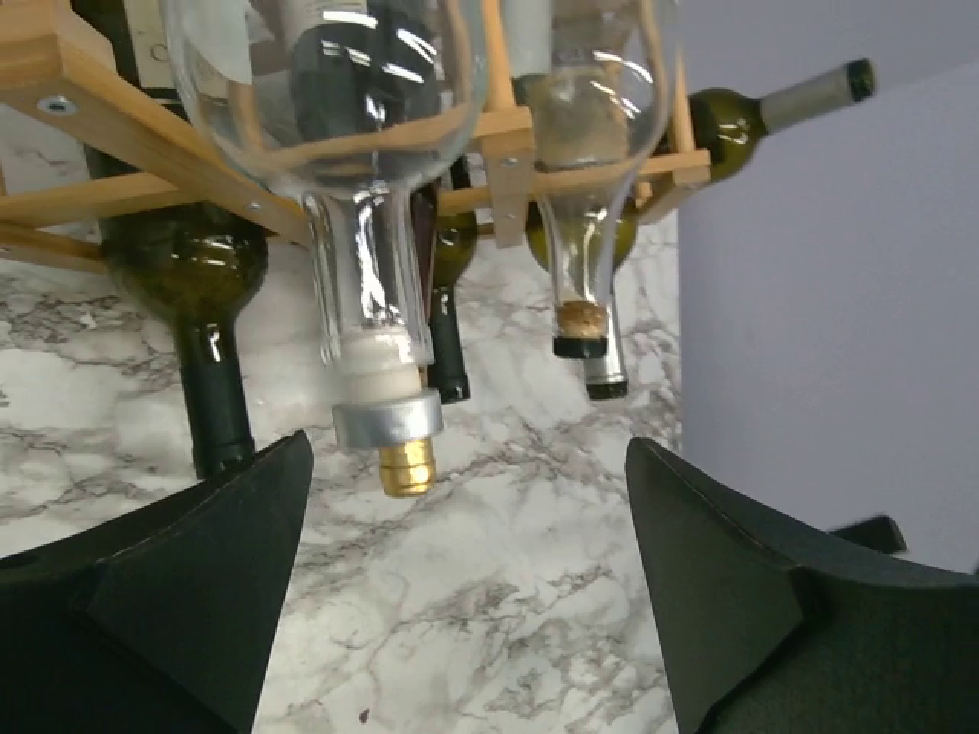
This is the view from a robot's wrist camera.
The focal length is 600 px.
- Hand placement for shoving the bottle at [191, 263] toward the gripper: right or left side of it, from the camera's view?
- Left
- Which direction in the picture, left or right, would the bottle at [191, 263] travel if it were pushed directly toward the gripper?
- Right
